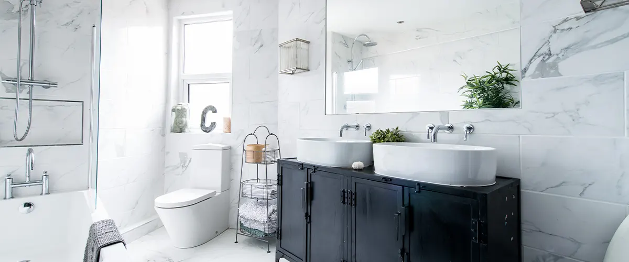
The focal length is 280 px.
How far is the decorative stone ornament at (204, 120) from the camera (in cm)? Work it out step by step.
Edge pixels: (209, 105), (207, 133)
Physical span ~ 31.3 cm
Apparent span = sqrt((209 - 207)**2 + (133 - 105)**2) = 28 px
Distance = focal length * physical span / apparent span = 280 * 31.3 / 28 = 313.0 cm
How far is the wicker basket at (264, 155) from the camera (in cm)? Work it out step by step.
Edge pixels: (245, 154), (278, 154)
Physical span ~ 30.8 cm
Apparent span = 278 - 245 = 33 px
Distance = focal length * physical span / apparent span = 280 * 30.8 / 33 = 261.3 cm
